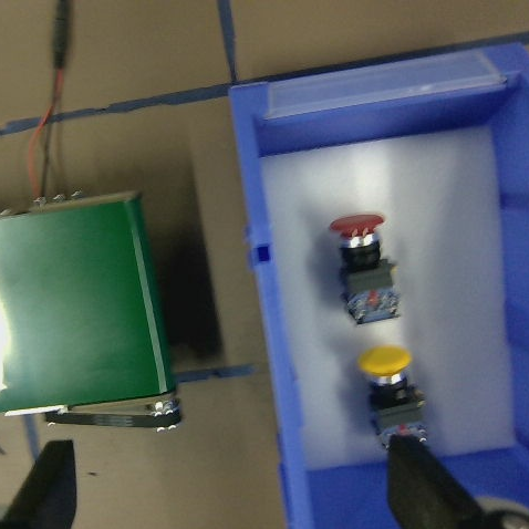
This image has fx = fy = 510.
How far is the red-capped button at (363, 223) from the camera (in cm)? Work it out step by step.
Actual size: about 3.6 cm
Endpoints: (331, 230), (382, 220)
Apparent size = sqrt((382 - 331)^2 + (230 - 220)^2) = 52 px
Depth = focal length * actual size / apparent size = 510 * 3.6 / 52 = 35.3 cm
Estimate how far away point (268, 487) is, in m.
0.47
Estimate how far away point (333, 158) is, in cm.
38.9
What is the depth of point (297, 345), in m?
0.41
